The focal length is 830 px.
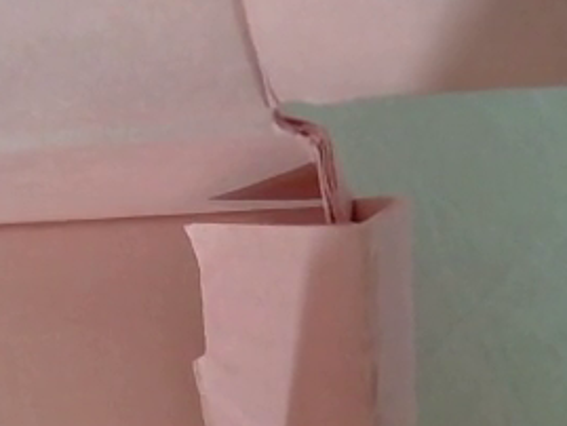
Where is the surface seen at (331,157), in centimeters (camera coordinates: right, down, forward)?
(0.6, -0.7, 10.5)

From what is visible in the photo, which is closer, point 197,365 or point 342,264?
point 342,264

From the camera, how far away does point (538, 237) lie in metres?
0.10

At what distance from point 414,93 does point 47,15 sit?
4.6 cm

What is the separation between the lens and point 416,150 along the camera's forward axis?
10.4 cm

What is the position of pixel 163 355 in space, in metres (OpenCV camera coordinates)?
(-0.016, 0.019, 0.108)

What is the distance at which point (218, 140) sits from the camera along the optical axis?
4.20 inches

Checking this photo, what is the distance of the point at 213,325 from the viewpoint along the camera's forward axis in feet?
0.34

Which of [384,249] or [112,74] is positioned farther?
[112,74]

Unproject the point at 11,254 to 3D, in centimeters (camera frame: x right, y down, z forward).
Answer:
(-3.5, 0.6, 11.0)

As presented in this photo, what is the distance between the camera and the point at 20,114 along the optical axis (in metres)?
0.11

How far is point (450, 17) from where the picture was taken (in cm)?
10.4

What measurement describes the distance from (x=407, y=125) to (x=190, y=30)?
0.096 ft

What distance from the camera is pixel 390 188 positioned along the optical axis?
10.5cm

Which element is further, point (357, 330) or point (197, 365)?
point (197, 365)

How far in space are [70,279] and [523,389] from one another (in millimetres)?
61

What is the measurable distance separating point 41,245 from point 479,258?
5.6cm

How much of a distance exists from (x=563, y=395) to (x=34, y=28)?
81 mm

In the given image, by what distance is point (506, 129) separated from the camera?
10.3 centimetres

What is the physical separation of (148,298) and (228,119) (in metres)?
0.03

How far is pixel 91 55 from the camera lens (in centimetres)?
10.8
